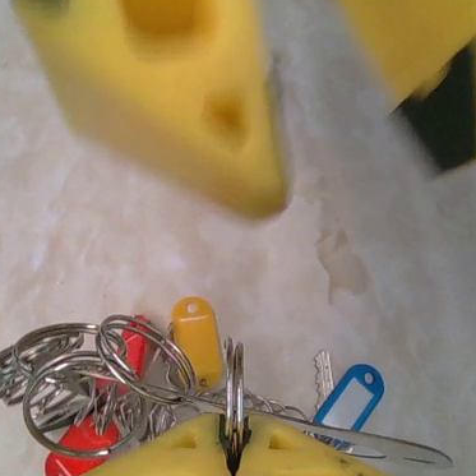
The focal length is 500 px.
Operator: If the yellow-tagged key seen at (194, 315) tows the red tag seen at (63, 468) behind it, which way is the pair heading in the image, right or left?
Robot: right
Operator: When a scanner sweeps this picture from top to bottom, does it reach the yellow-tagged key seen at (194, 315) later than the red tag seen at (63, 468)?
Robot: no
Operator: If I crop a thin strip at a time from the left side, which of the red tag seen at (63, 468) or the yellow-tagged key seen at (194, 315) stays in the picture longer?
Robot: the yellow-tagged key
Operator: If someone viewed this photo upside down, would the yellow-tagged key seen at (194, 315) look higher than the red tag seen at (63, 468) to them?
Robot: no
